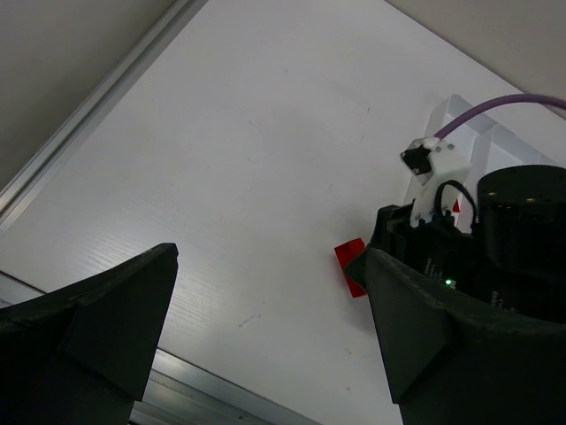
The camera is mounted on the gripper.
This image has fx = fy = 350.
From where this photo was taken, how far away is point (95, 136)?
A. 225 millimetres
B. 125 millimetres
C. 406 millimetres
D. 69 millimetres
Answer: C
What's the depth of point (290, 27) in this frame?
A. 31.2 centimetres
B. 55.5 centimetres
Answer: B
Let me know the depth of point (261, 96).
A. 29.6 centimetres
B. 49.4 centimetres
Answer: B
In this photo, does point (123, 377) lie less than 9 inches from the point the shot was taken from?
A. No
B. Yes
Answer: B
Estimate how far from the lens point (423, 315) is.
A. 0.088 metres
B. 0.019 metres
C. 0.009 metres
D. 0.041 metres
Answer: A
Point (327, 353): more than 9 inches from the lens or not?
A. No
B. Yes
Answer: B
